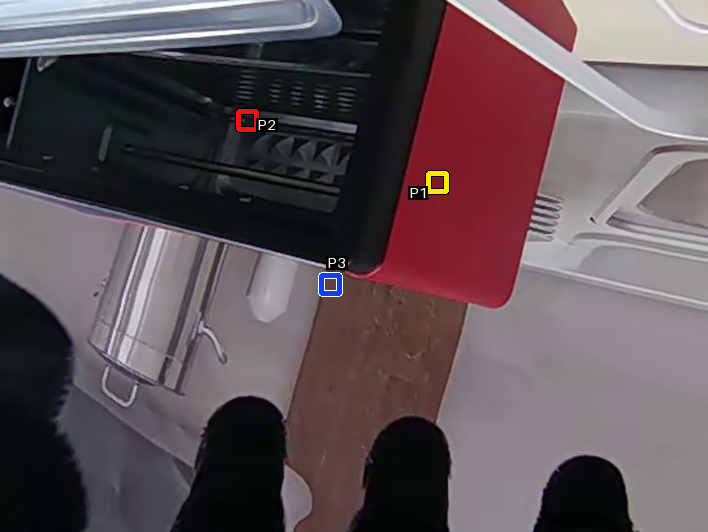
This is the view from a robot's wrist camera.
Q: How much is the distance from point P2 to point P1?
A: The segment joining point P2 and point P1 has a length of 26.5 cm.
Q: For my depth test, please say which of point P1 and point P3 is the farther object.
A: Seen from the camera, of point P1 and point P3 the further one is point P3.
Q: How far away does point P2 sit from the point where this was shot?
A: In camera coordinates, point P2 has a depth of 52.0 cm.
